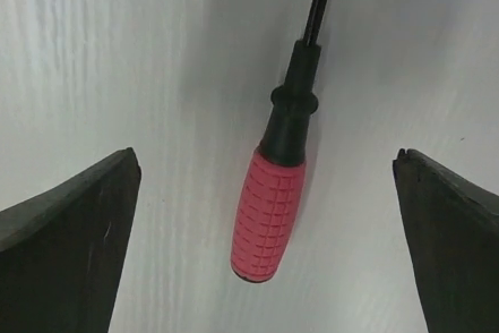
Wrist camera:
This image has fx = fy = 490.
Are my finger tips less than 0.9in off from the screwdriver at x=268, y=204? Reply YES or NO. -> NO
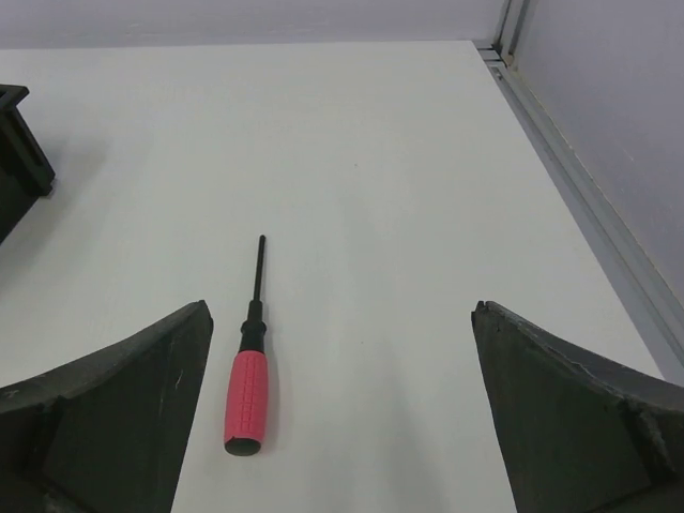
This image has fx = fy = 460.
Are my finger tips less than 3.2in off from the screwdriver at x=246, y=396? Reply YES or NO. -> NO
